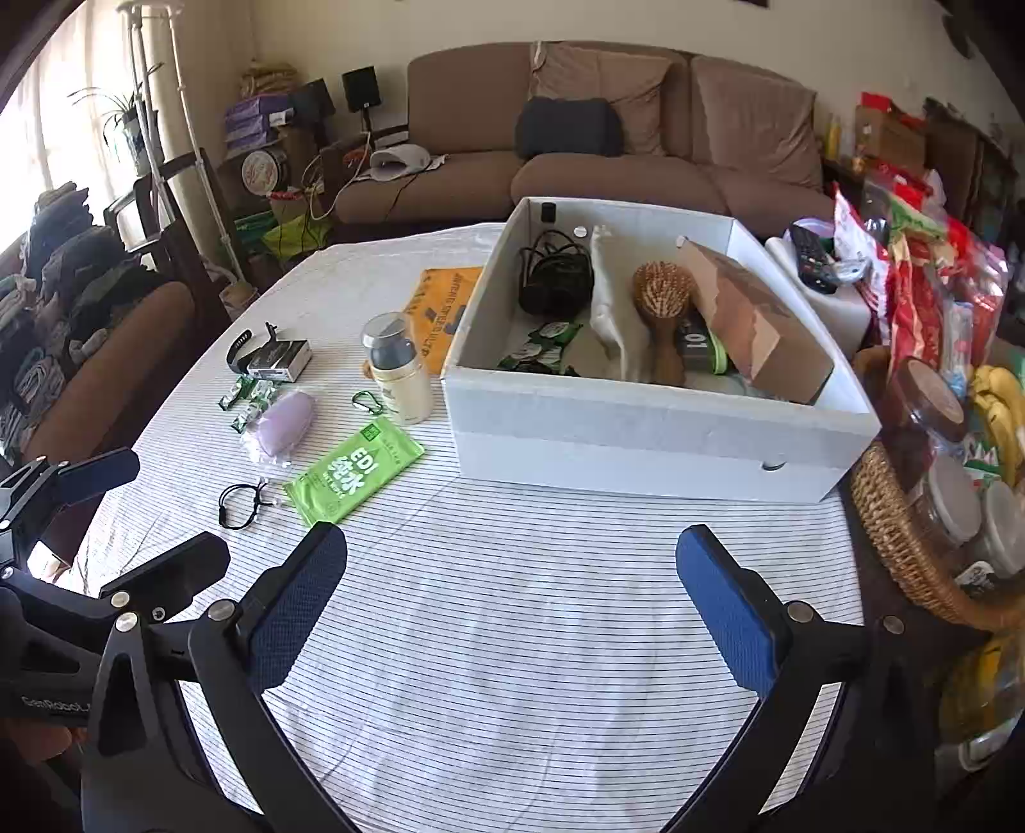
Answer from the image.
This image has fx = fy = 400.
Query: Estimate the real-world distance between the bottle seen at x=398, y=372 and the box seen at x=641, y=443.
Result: 202 mm
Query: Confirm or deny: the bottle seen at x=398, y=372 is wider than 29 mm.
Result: yes
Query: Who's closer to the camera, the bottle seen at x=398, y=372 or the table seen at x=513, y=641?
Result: the table
